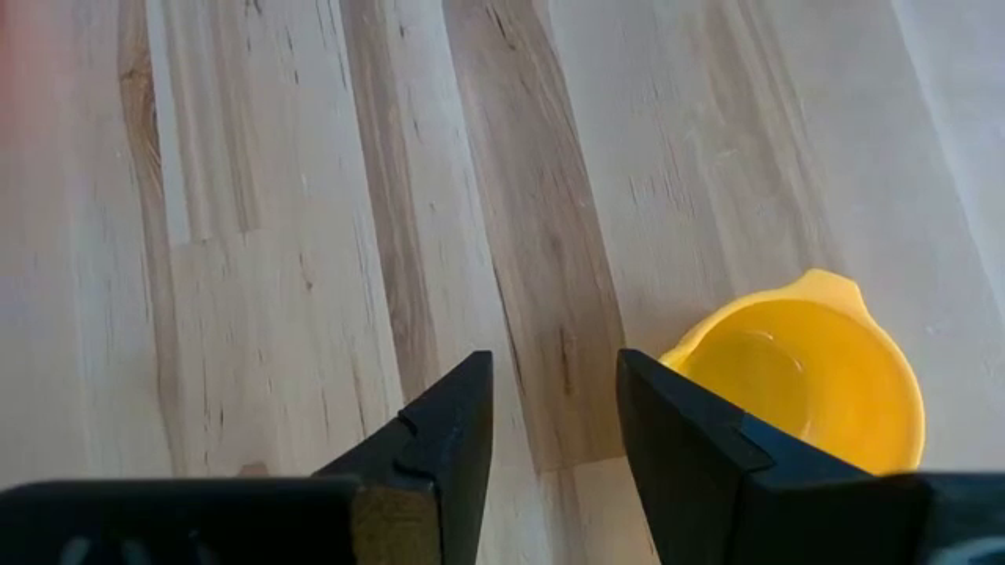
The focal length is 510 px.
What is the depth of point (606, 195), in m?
0.202
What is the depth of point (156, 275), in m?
0.210
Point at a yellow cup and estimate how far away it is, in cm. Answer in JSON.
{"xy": [793, 353], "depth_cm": 18.3}
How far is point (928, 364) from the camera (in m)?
0.184
